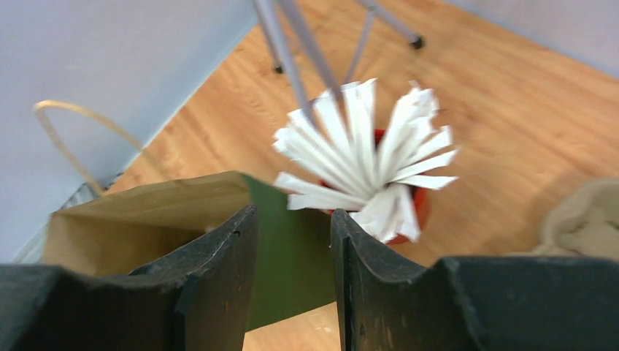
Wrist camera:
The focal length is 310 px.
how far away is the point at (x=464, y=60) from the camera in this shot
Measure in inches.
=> roughly 18.5 inches
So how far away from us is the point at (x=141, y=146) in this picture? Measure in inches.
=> roughly 27.7 inches
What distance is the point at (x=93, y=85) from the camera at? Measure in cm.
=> roughly 59.5 centimetres
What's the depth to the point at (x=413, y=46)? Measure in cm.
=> roughly 49.3 centimetres
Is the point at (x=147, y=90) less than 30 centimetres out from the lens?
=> no
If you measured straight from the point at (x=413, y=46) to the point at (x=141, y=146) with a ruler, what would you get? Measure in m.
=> roughly 0.598 metres
